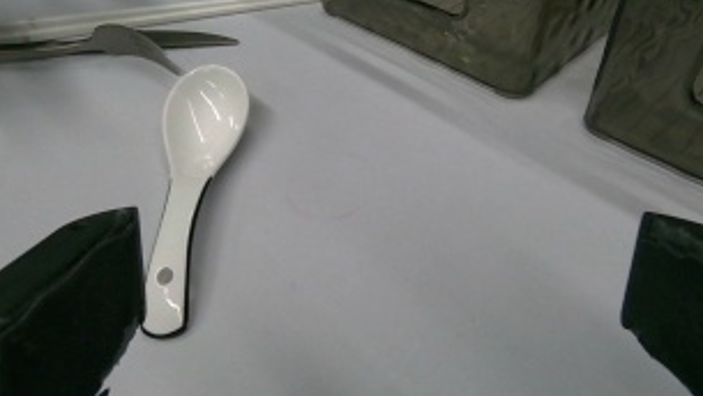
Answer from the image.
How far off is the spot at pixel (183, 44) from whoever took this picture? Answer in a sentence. I'd estimate 30.4 cm.
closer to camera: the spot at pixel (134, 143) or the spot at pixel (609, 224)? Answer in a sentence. It's the spot at pixel (609, 224).
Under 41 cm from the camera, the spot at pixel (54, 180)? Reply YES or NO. YES
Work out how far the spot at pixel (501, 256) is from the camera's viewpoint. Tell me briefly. Around 18.3 cm.
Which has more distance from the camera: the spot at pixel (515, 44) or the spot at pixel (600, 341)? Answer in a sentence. That would be the spot at pixel (515, 44).
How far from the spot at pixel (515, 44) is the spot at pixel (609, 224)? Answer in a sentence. It's about 8.7 cm.
